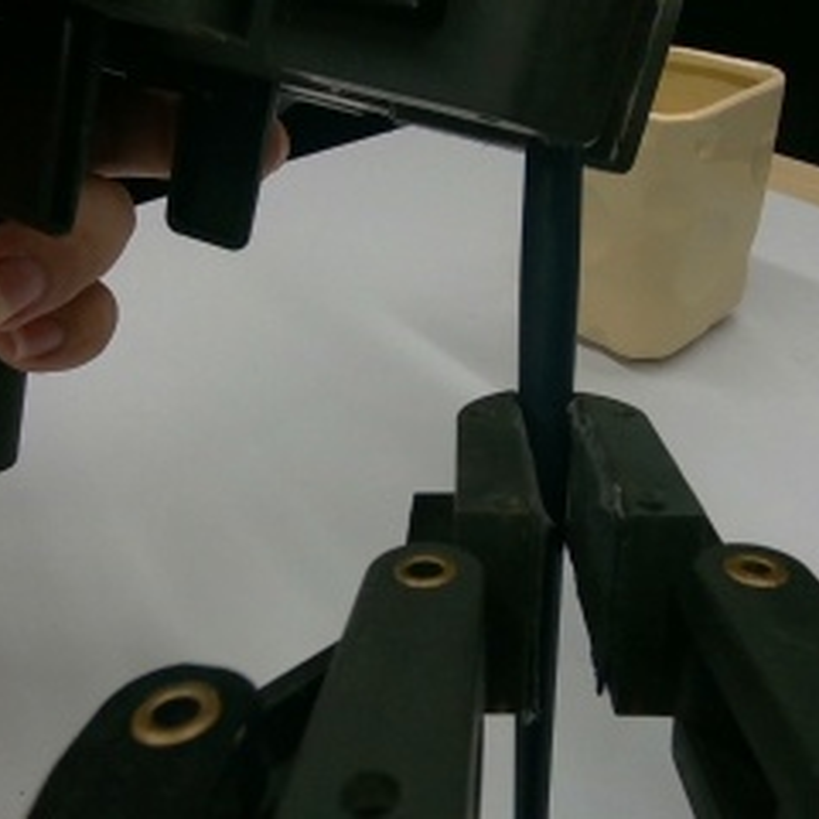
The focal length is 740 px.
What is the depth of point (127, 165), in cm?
15.9
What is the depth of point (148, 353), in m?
0.352
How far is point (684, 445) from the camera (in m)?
0.285
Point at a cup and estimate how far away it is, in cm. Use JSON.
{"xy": [670, 213], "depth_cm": 27.5}
